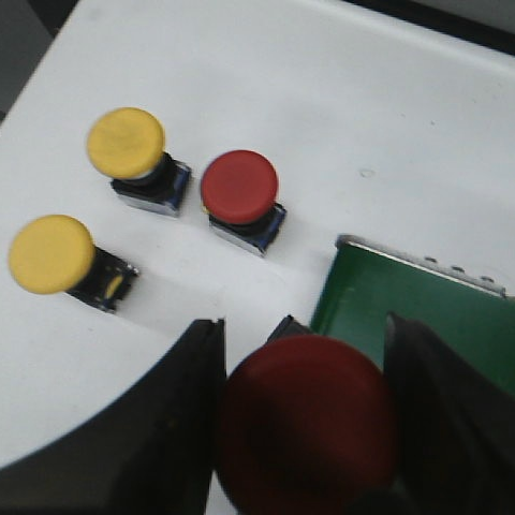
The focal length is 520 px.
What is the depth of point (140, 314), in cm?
31.0
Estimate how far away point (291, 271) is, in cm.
31.7
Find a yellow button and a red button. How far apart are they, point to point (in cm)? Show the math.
Yellow button: at (53, 249), depth ≈ 24.5 cm
Red button: at (239, 187), depth ≈ 25.3 cm
Gap across the image ≈ 9.0 cm
Depth gap = 25.3 − 24.5 = 0.8 cm
Straight-line distance = √(gap across the image² + depth gap²) = √(9.0² + 0.8²) = 9.0 cm
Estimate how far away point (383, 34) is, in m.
0.366
